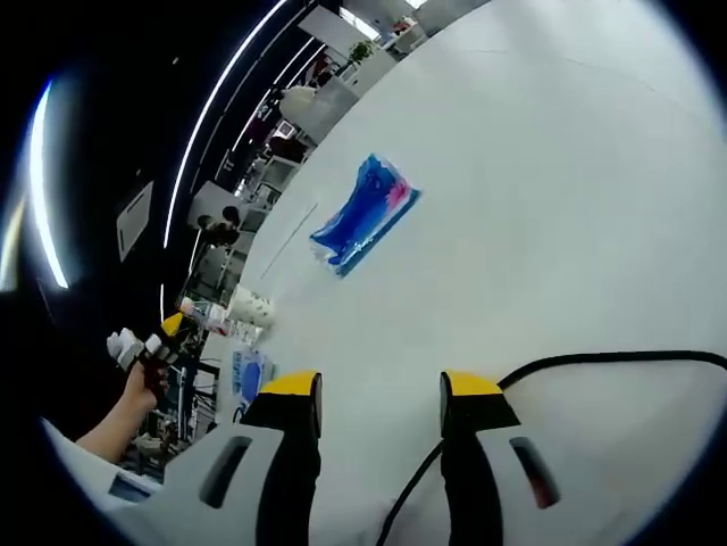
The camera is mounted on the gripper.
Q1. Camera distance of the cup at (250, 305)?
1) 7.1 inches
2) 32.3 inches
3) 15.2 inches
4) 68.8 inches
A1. 3)

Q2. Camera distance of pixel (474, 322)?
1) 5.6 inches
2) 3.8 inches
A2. 1)

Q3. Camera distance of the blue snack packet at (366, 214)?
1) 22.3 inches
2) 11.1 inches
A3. 2)

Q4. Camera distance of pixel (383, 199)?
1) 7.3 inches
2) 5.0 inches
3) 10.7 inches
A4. 3)

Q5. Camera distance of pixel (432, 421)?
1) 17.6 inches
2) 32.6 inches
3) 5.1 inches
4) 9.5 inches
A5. 3)

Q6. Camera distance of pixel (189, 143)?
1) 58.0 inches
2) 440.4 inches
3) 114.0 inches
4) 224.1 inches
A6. 3)

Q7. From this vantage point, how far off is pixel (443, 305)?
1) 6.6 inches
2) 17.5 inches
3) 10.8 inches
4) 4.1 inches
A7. 1)

